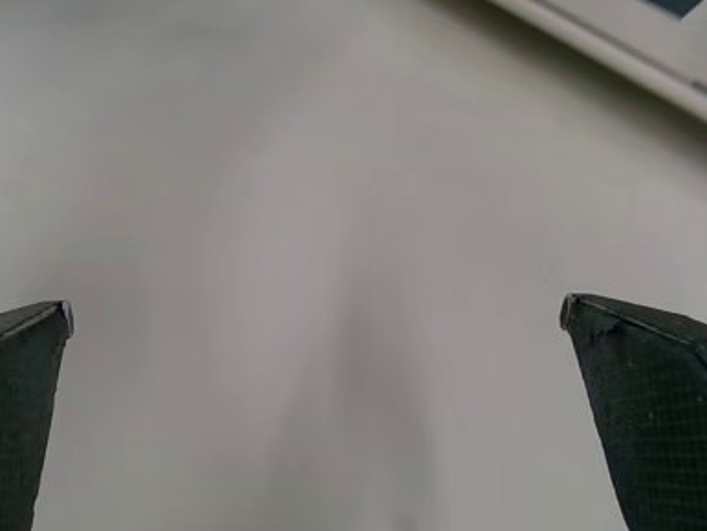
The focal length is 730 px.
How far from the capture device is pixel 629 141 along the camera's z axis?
313 millimetres

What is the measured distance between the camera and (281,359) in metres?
0.194

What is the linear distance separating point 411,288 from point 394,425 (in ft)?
0.174

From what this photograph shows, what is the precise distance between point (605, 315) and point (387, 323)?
115 mm

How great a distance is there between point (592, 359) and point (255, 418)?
0.326 feet

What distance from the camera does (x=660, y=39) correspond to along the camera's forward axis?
0.294 metres

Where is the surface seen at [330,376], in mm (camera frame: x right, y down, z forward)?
(-6, 29, 192)

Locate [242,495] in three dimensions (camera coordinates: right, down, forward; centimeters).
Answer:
(-2.5, 5.2, 16.2)

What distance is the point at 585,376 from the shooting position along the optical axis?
0.340 feet

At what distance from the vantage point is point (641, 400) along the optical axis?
3.40 inches

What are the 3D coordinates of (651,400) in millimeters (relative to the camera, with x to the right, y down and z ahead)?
(33, 15, 84)

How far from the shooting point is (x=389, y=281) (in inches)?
8.83

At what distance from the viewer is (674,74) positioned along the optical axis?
0.963 ft

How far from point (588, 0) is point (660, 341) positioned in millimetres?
262

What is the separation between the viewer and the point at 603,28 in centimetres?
30.7

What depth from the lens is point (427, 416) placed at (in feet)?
0.606

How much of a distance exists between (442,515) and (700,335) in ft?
0.321
